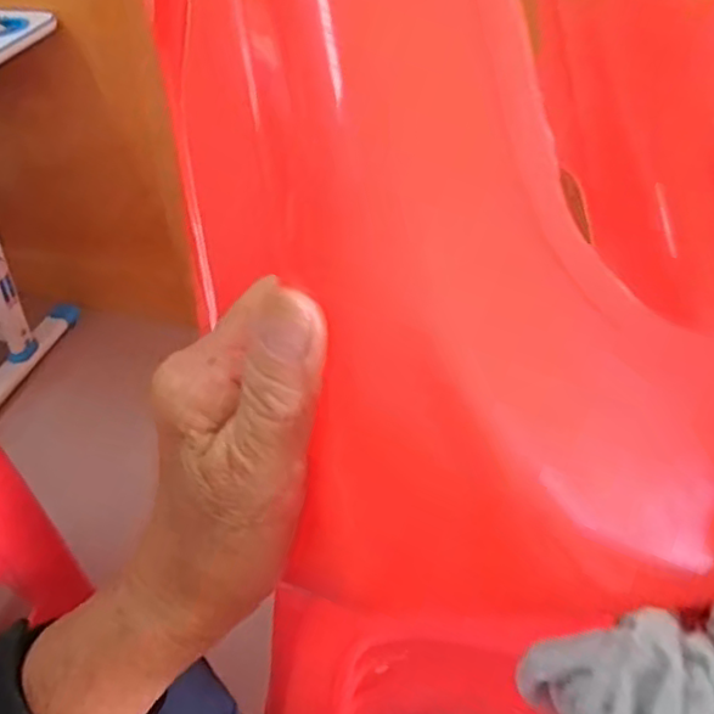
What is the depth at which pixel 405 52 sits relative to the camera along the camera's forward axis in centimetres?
18.9

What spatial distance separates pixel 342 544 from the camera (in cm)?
21.2

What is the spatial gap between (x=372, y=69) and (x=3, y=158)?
52.74 inches

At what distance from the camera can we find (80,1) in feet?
3.904

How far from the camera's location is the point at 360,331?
0.193 metres

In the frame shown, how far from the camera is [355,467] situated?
0.667ft

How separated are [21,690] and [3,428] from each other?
1.185 meters

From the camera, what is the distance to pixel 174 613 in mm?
228

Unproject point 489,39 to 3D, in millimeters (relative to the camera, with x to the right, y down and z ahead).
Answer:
(32, -80, 188)

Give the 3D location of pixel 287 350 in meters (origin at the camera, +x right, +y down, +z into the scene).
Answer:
(-0.019, -0.002, 0.188)

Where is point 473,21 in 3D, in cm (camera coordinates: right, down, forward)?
(2.8, -8.5, 18.8)

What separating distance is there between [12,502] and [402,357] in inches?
21.36

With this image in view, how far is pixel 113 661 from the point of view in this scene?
238mm

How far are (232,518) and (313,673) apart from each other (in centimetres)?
37.0

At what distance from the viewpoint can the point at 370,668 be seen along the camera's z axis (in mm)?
527

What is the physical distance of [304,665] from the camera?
532 millimetres

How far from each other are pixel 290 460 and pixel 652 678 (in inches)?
3.72
